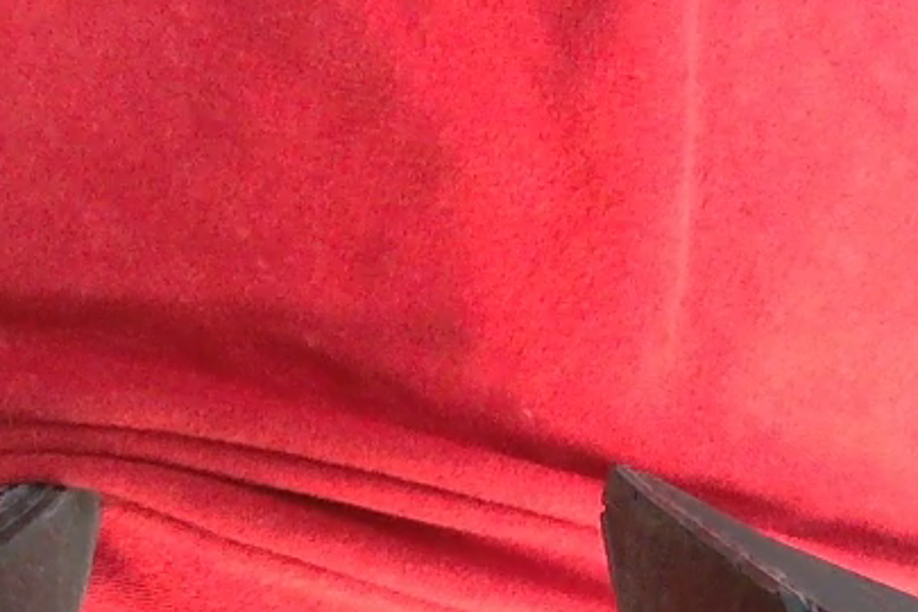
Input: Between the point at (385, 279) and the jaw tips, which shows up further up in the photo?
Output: The point at (385, 279).
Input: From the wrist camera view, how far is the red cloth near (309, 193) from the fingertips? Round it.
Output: 5 centimetres.
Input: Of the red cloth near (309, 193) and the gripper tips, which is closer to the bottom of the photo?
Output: The gripper tips.
